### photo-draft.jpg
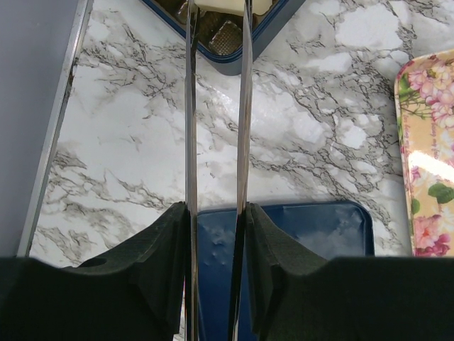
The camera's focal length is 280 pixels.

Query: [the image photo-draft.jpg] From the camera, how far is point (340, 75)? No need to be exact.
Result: 26cm.
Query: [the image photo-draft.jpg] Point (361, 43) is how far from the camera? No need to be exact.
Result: 25cm.
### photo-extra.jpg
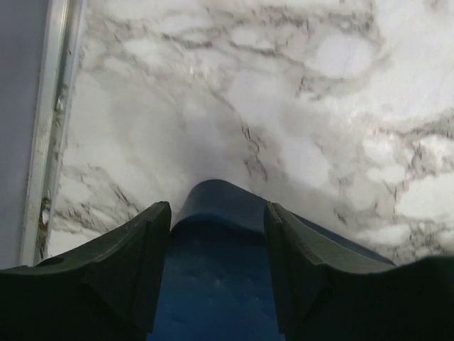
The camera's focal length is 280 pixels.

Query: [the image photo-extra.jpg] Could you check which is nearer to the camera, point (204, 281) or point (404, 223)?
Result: Point (204, 281).
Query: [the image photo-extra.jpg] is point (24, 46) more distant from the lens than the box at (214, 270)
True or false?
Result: True.
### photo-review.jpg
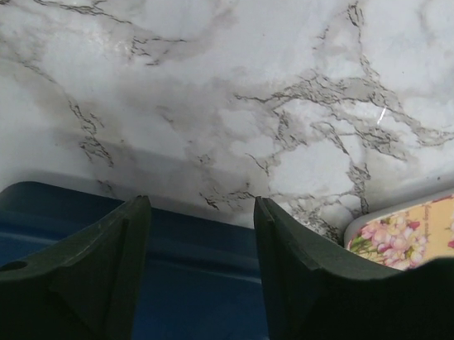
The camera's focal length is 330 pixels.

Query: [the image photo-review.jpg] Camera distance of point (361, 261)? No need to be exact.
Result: 8cm.
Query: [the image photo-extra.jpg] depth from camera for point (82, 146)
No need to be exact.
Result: 19cm.
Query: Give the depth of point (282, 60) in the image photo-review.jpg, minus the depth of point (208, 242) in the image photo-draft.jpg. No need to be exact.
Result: -12cm.
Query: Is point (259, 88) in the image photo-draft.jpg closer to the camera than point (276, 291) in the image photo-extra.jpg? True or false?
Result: False.
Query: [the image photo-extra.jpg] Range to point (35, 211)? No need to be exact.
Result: 23cm.
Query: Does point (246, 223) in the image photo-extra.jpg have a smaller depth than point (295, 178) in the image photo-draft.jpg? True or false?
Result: True.
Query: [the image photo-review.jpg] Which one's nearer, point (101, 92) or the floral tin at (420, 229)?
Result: Point (101, 92).
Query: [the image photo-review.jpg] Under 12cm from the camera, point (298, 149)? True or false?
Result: False.
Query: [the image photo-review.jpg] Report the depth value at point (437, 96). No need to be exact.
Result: 21cm.
